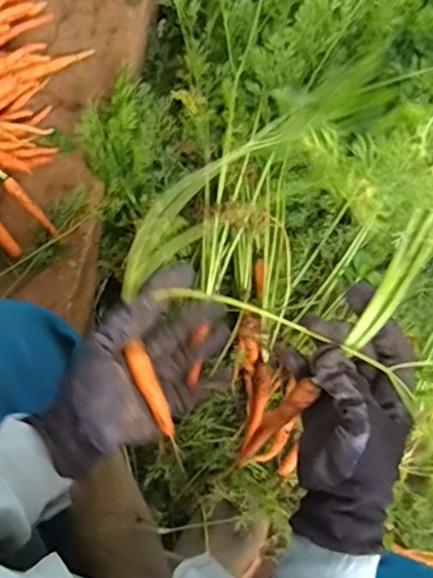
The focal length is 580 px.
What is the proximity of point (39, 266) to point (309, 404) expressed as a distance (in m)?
0.356

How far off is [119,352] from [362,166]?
9.12 inches

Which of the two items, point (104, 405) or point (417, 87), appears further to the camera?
point (417, 87)

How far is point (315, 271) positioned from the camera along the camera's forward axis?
0.707 meters

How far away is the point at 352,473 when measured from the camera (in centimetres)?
39.6

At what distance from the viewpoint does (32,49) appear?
0.703m

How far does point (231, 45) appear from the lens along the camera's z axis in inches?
27.94

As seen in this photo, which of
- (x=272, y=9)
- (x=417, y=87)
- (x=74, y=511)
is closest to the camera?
(x=74, y=511)

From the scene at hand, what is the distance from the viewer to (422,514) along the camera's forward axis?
28.27 inches

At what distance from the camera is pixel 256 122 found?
26.92 inches

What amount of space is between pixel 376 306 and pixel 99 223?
379mm

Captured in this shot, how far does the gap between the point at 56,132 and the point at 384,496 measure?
21.34 inches

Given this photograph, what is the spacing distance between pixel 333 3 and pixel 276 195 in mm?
192

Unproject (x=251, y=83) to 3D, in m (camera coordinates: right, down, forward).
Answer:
(0.035, -0.222, 0.689)

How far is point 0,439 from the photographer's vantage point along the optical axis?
41.1cm

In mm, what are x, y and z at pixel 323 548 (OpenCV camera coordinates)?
(72, 177, 389)

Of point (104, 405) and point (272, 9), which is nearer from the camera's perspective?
point (104, 405)

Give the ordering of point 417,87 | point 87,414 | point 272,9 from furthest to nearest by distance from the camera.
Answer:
1. point 272,9
2. point 417,87
3. point 87,414

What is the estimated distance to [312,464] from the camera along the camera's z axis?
41.7 cm

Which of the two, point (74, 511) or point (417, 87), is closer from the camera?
point (74, 511)

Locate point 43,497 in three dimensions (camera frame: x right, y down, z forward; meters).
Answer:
(-0.130, 0.157, 0.413)

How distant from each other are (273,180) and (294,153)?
36 millimetres

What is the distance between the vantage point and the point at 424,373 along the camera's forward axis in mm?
711
